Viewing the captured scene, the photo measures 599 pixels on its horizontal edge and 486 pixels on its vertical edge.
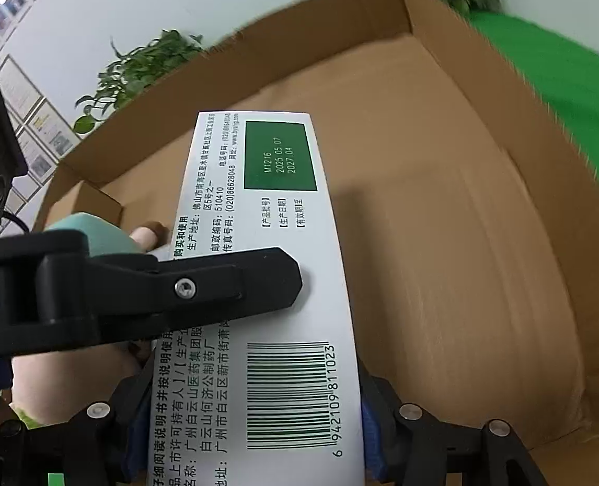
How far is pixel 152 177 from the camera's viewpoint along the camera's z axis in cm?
32.4

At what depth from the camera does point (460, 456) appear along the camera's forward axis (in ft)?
0.217

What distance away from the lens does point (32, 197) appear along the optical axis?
148.1cm

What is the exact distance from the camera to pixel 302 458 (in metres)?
0.081

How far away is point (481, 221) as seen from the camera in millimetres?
171

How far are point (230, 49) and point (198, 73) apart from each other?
41mm

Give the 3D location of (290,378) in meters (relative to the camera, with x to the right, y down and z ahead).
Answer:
(-0.002, 0.043, 0.098)

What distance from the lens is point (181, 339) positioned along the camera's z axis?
0.325ft

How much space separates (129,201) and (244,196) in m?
0.252

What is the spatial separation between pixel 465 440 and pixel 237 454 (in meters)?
0.068

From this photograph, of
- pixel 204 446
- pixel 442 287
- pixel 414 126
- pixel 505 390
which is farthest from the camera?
pixel 414 126

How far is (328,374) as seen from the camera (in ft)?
0.325

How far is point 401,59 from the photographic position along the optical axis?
25.3cm

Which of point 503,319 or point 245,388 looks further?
point 503,319

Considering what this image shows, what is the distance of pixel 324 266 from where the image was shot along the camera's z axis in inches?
4.88

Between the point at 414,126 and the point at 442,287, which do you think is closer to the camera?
the point at 442,287

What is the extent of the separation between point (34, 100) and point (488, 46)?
174.3cm

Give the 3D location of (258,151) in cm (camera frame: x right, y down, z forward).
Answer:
(-2.0, -4.7, 15.8)

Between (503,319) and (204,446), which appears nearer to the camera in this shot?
(204,446)

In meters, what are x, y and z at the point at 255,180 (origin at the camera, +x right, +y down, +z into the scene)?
(-0.020, -0.029, 0.145)

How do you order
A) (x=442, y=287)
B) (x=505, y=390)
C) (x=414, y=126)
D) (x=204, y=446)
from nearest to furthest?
1. (x=204, y=446)
2. (x=505, y=390)
3. (x=442, y=287)
4. (x=414, y=126)

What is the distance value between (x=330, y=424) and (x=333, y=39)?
31.1 centimetres

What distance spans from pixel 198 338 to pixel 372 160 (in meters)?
0.173
